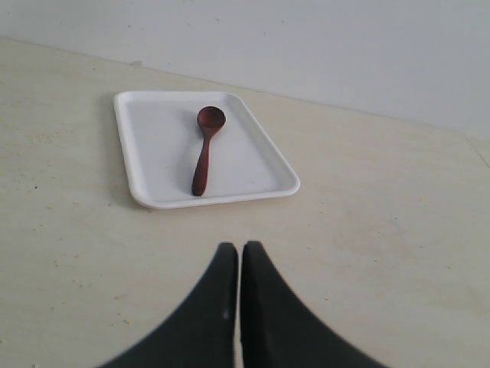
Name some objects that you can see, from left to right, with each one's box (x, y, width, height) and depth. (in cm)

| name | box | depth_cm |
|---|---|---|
| white plastic tray | [114, 91, 186, 118] | 49.6 |
| dark brown wooden spoon | [192, 106, 34, 90] | 51.9 |

